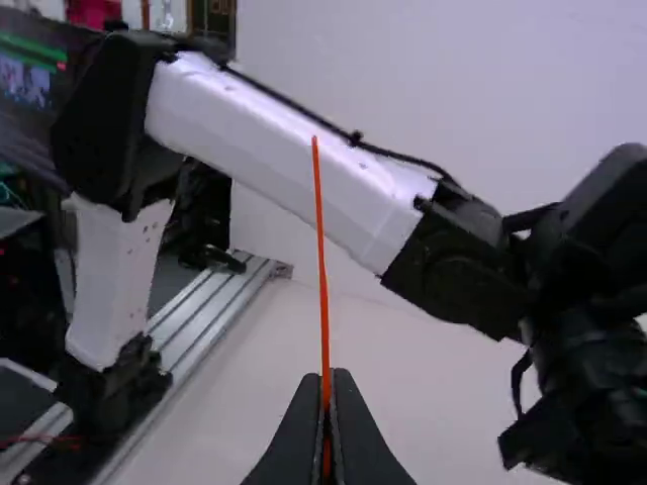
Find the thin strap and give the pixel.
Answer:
[322, 293]

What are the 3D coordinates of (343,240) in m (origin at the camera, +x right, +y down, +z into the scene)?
(0.011, -0.004, 0.233)

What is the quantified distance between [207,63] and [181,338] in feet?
1.666

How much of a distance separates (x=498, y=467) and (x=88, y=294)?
0.570 m

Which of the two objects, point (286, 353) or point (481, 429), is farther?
point (286, 353)

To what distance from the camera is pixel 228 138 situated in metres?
0.237

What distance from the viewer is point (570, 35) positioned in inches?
22.96

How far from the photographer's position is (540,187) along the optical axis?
2.253ft

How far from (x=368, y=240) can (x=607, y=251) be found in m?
0.120

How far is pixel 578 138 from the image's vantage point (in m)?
0.639

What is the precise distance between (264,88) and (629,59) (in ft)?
2.005

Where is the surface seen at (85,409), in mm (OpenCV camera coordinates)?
(-267, 181, 437)

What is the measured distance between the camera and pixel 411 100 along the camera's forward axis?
0.680m

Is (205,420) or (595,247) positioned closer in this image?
(595,247)

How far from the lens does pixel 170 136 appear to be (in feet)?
0.820

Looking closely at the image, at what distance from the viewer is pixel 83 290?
35.3 centimetres

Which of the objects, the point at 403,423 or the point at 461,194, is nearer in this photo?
the point at 461,194

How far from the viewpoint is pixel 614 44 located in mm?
575
